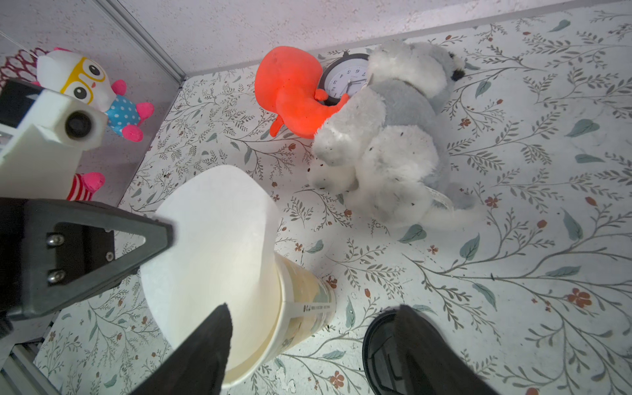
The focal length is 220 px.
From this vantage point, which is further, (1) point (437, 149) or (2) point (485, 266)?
(2) point (485, 266)

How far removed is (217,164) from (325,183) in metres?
0.29

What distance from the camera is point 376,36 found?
47.0 cm

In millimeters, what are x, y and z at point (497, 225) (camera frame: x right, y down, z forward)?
(212, 35, 255)

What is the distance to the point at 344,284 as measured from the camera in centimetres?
28.9

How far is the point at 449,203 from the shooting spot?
0.20 metres

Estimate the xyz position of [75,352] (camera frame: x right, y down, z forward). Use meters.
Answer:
(-0.439, 0.273, 0.407)

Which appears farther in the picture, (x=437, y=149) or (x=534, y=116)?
(x=534, y=116)

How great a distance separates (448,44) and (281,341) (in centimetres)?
47.3

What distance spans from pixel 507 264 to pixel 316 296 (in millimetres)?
210

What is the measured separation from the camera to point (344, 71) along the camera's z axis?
1.311 ft

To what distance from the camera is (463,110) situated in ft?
1.06

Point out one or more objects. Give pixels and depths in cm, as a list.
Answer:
- paper [212,239]: 15.0 cm
- black round lid [379,349]: 23.3 cm

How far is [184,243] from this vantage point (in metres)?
0.15

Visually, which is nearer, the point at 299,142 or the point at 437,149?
the point at 437,149

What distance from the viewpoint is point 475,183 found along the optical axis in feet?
0.92

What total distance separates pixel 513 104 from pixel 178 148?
651mm

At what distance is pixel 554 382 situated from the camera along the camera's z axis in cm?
19.6
